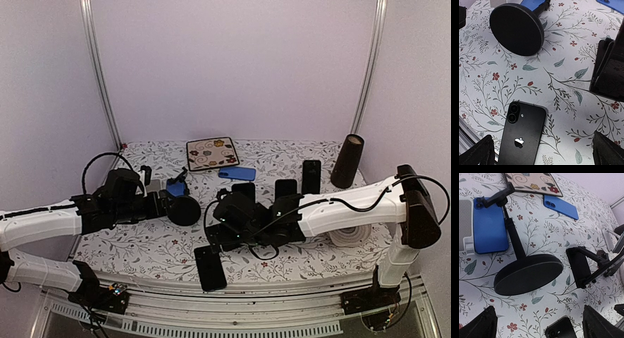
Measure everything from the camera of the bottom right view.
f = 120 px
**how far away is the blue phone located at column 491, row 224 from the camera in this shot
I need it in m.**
0.231

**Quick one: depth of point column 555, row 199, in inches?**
14.7

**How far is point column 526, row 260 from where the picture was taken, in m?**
0.137

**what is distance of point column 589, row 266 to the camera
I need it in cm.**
35.1

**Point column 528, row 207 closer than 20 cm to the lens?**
Nope

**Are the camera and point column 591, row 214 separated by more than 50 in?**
Nope

